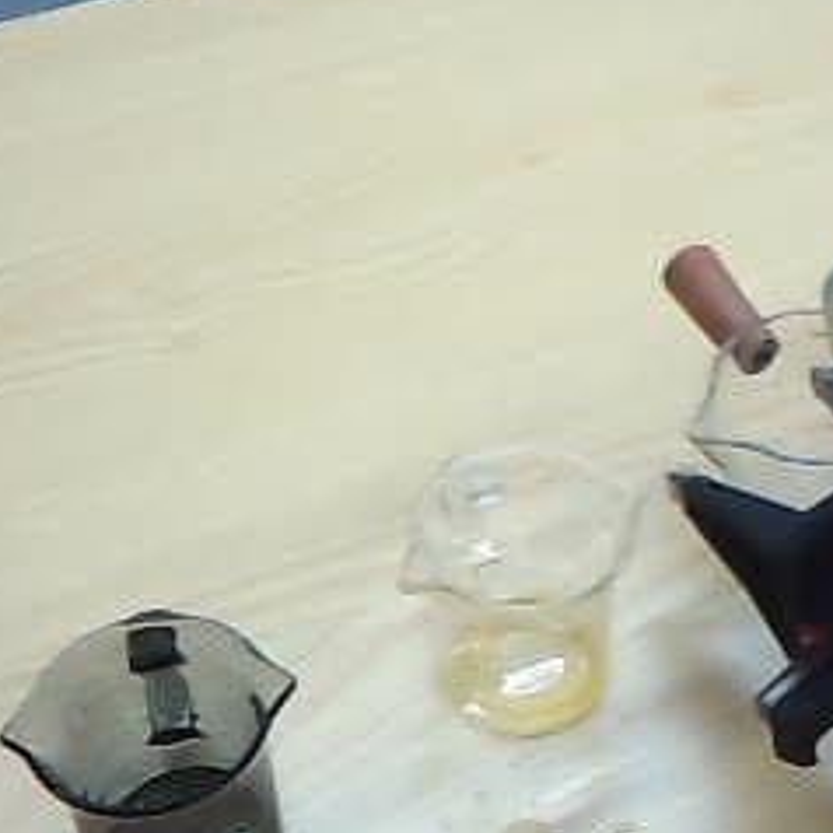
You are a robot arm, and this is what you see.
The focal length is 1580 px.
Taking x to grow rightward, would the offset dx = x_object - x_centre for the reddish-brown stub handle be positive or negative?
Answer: Positive
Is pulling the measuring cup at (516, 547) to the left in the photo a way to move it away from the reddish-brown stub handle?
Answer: Yes
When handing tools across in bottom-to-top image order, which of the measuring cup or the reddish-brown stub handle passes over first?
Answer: The measuring cup
